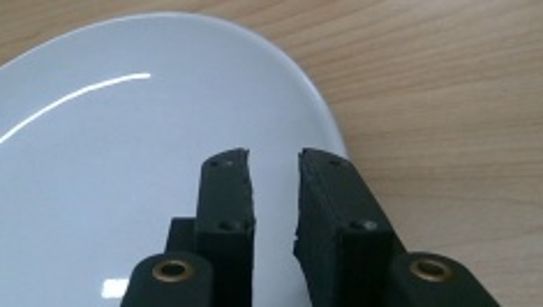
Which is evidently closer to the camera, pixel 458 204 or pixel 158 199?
pixel 458 204

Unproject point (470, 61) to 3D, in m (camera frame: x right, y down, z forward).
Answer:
(0.065, -0.030, 0.171)

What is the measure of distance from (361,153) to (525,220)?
50 mm

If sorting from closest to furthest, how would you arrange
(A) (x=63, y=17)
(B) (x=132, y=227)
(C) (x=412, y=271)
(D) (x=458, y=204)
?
1. (C) (x=412, y=271)
2. (D) (x=458, y=204)
3. (B) (x=132, y=227)
4. (A) (x=63, y=17)

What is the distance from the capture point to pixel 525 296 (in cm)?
12.7

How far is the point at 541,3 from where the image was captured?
0.175m

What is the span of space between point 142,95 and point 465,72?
0.114m

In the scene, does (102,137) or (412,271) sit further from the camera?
(102,137)

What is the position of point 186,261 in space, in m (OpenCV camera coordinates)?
(-0.012, 0.015, 0.071)

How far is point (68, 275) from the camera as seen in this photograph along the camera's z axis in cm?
16.7

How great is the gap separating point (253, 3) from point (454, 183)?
0.408 feet

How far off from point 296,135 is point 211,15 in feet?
0.350

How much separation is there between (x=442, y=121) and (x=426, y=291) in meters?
0.103

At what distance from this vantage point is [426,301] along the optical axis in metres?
0.065

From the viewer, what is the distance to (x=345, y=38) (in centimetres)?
19.6

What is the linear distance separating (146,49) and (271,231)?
9.2 cm

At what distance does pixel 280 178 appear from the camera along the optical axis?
0.498 feet

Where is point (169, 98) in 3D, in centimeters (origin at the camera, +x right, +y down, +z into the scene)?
(-3.8, -2.0, 18.4)

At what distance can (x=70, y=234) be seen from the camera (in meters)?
0.176

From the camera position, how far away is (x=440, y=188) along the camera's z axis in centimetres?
14.9

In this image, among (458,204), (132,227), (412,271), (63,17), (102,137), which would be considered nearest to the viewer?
(412,271)

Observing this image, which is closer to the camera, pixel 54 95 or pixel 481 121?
pixel 481 121

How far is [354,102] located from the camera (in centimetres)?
17.7
